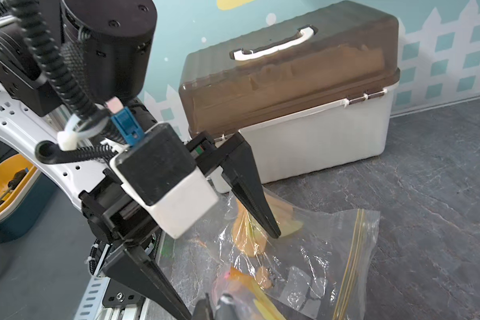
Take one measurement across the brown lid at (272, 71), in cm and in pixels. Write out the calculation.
Real size ≈ 31.7 cm
Edges: (181, 98), (397, 35)
Size in the image = √((397 - 181)² + (98 - 35)²) = 225 px
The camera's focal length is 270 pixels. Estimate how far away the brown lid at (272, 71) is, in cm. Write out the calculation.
Distance = focal length × real size / size in the image = 270 × 31.7 / 225 = 38.0 cm
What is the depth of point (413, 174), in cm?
43.2
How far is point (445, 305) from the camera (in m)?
0.294
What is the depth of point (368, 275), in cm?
34.0
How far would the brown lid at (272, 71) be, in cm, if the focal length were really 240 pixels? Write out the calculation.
Distance = focal length × real size / size in the image = 240 × 31.7 / 225 = 33.8 cm
